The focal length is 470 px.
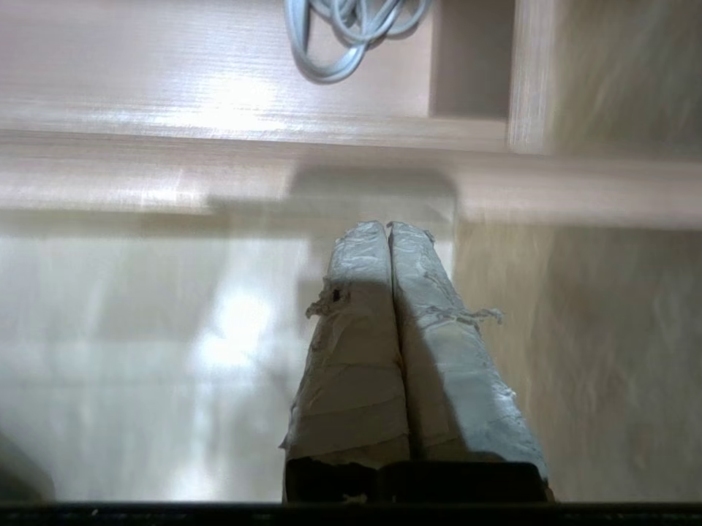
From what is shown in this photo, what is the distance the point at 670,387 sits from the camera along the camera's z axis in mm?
251

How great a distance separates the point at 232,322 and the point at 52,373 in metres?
0.192

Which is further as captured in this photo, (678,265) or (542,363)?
(542,363)

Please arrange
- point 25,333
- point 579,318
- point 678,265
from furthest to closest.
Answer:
point 25,333 → point 579,318 → point 678,265

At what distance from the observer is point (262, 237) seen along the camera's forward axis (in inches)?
20.63

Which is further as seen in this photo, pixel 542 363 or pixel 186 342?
pixel 186 342

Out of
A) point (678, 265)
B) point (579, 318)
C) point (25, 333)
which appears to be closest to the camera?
point (678, 265)

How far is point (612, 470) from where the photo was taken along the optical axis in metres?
0.302

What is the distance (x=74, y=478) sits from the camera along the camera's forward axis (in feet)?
1.703

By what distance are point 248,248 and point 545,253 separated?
0.308 metres

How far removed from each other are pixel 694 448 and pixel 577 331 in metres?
0.100

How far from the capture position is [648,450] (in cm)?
27.0

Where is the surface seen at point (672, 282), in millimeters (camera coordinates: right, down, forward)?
(171, 10, 245)

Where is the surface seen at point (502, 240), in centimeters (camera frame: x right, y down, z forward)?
(13.7, -1.9, 41.6)

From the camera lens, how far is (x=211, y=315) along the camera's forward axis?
1.706 feet

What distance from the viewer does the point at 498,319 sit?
43.4cm

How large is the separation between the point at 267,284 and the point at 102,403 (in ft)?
0.726

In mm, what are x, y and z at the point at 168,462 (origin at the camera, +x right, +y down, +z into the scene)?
(-207, 228, 525)

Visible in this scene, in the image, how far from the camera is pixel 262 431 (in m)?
0.542

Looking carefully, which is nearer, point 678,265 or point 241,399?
point 678,265

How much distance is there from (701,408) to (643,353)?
42 mm

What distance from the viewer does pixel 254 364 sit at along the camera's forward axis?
53.3cm

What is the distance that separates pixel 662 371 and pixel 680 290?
0.048m
